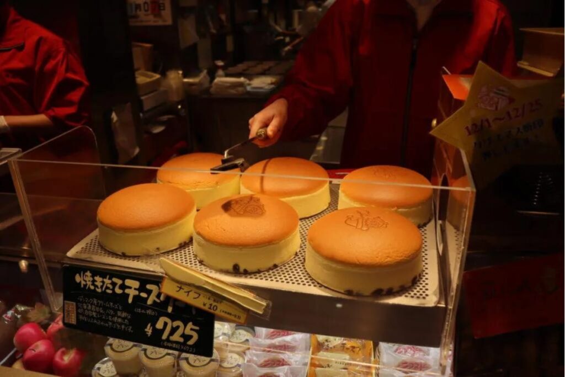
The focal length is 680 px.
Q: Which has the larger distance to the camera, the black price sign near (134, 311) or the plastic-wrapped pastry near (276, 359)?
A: The plastic-wrapped pastry is more distant.
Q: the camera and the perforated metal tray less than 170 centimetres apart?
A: Yes
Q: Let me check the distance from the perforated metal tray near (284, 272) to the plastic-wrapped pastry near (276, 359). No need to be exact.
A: About 27 centimetres.
